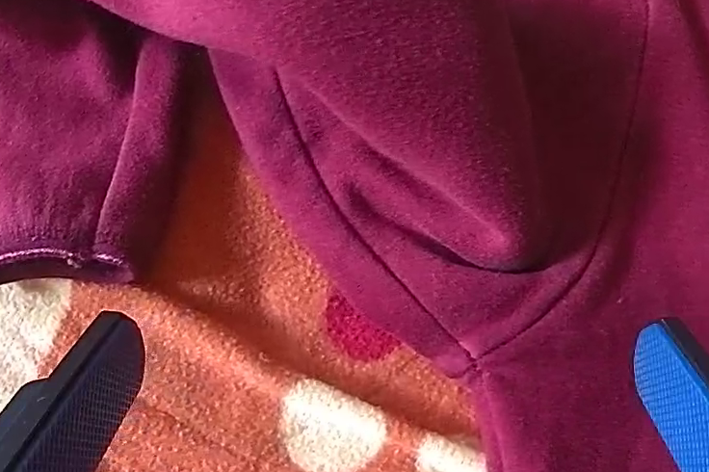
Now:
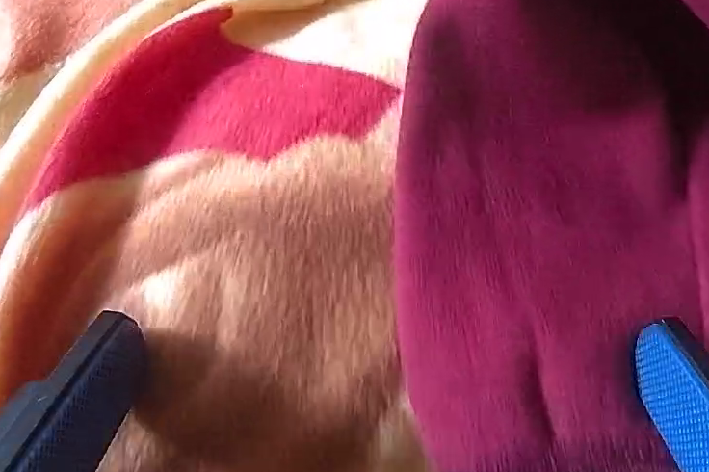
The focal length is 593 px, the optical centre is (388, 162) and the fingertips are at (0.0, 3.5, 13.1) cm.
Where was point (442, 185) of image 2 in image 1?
out of view
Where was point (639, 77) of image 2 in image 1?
[85, 23]
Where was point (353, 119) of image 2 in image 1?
out of view
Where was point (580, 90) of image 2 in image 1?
[45, 42]
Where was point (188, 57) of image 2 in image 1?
out of view
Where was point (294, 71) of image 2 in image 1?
out of view
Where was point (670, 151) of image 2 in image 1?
[114, 61]
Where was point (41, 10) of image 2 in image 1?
out of view
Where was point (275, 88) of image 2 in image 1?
out of view
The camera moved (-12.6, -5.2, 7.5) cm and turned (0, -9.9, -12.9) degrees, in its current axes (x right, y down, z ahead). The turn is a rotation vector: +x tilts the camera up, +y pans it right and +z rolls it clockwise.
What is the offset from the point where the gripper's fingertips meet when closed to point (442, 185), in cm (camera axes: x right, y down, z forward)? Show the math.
In image 1: out of view, so can't triangulate
Estimated depth ≈ 12.8 cm
Right of the camera = (x - centre x) × depth / focal length = (442 - 388) × 12.8 / 593 = 1.2 cm
Down from the camera = (y - centre y) × depth / focal length = (185 - 162) × 12.8 / 593 = 0.5 cm
Offset = (right, down, depth) - fingertips = (1.2, 0.5, 12.8) - (0.0, 3.5, 13.1) = (1.2, -3.0, -0.3) cm
Would closing now pinch that exact spot? no
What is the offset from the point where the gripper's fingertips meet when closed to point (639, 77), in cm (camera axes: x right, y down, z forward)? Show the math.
In image 1: (85, 23)
Lens distortion: too large to triangulate
Estimated depth ≈ 14.0 cm
Right of the camera ≈ 6.4 cm
Down from the camera ≈ -2.1 cm
Offset = (right, down, depth) - fingertips = (6.4, -2.1, 14.0) - (0.0, 3.5, 13.1) = (6.4, -5.6, 0.9) cm
Would closing now pinch that exact spot? no
